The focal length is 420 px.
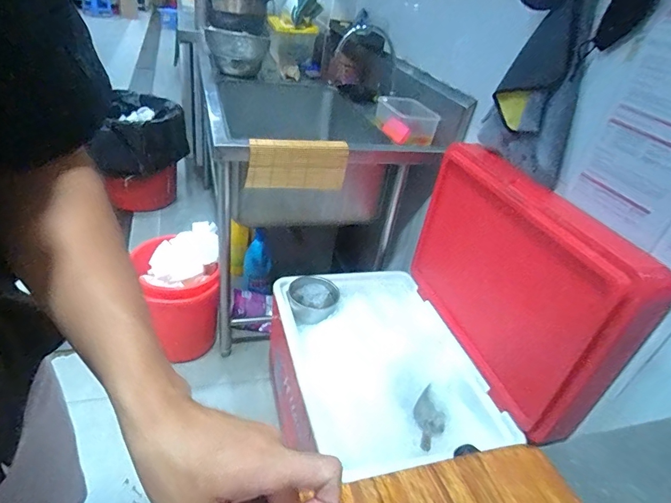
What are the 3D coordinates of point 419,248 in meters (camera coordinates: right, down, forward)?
(0.254, -0.009, 1.307)

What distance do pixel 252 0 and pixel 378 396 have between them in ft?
6.41

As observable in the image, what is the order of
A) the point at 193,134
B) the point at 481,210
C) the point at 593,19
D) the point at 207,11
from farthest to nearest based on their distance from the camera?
the point at 193,134 → the point at 207,11 → the point at 481,210 → the point at 593,19

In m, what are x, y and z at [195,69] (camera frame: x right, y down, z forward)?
(-0.674, -0.875, 1.990)

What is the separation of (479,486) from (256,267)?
1.36 metres

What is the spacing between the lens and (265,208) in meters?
1.23

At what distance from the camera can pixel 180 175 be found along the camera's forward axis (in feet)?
7.49

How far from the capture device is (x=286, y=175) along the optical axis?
1.12 metres

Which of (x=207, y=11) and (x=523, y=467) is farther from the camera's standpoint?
(x=207, y=11)

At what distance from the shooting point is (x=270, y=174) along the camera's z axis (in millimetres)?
1105

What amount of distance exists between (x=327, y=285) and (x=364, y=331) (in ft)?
0.56

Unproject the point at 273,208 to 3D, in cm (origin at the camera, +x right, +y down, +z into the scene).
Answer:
(-18.3, -12.7, 122.6)

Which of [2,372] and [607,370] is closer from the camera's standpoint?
[2,372]

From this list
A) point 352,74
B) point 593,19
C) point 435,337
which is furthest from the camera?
point 352,74

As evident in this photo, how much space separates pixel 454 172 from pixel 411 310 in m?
0.40

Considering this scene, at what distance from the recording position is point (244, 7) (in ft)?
6.81

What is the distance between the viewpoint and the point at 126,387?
0.845 feet

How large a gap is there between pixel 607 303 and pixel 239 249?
1264 millimetres

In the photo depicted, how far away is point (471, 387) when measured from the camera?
1.02m

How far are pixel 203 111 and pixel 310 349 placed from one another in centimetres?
160.0

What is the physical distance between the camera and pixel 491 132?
104.2cm

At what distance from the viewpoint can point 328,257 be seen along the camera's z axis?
1572 mm

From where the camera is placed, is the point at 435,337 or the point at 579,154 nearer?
the point at 579,154
